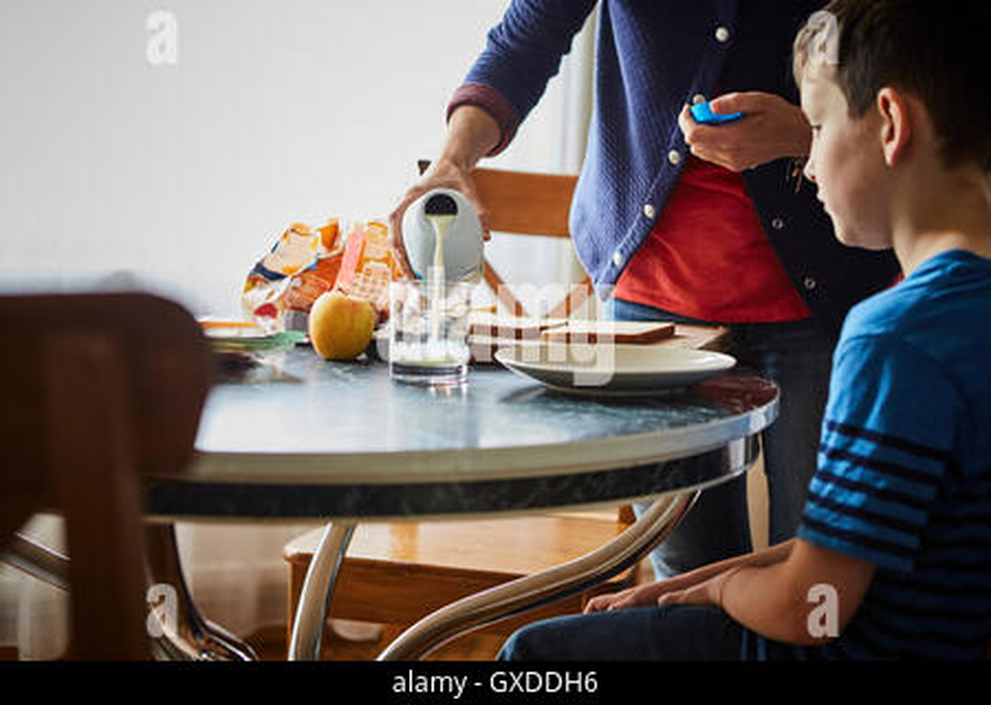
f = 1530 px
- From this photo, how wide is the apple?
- 0.07 m
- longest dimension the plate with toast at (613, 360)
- 0.25 m
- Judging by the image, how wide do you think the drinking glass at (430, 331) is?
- 0.08 m
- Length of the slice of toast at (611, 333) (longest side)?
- 0.15 m
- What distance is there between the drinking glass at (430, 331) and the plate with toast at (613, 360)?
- 0.20 m
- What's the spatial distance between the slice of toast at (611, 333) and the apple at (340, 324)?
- 0.31 m
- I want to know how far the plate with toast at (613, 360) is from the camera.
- 1.67 m
